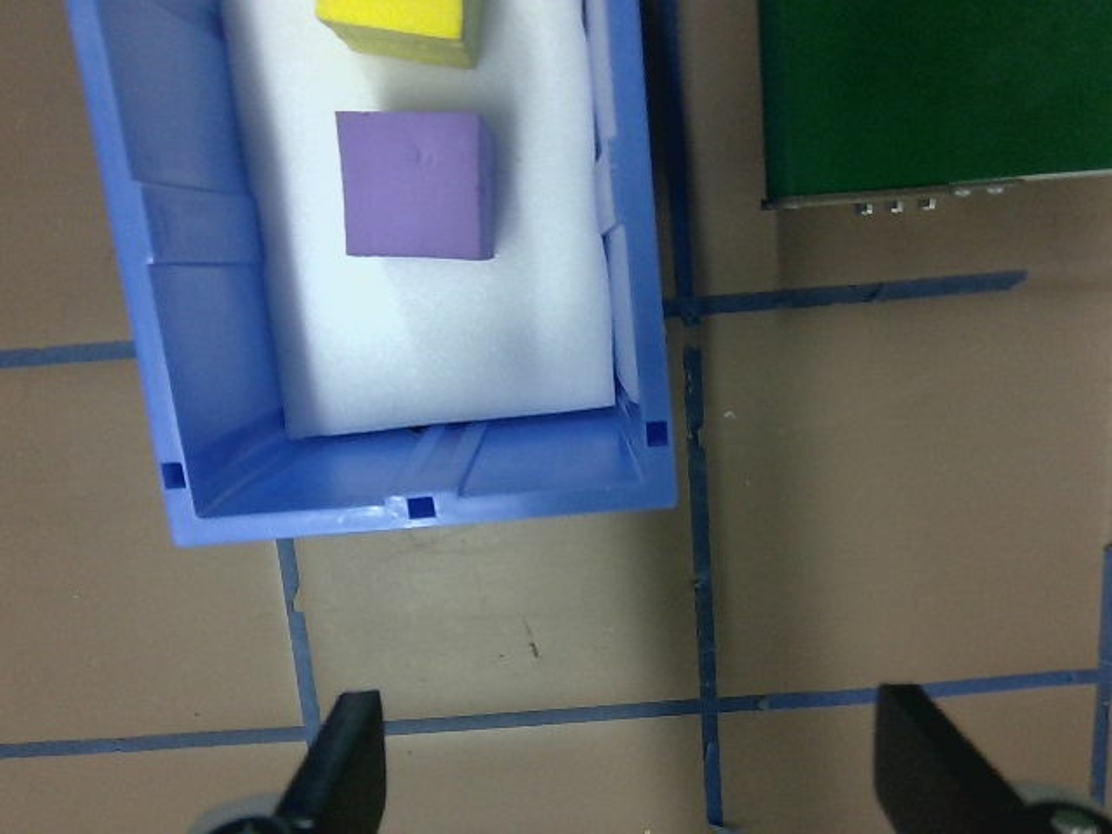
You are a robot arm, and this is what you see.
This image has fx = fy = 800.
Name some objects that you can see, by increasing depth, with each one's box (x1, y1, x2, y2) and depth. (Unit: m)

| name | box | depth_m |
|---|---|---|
| blue plastic bin | [68, 0, 676, 546] | 0.322 |
| purple cube | [337, 111, 493, 261] | 0.340 |
| white foam sheet | [222, 0, 613, 436] | 0.409 |

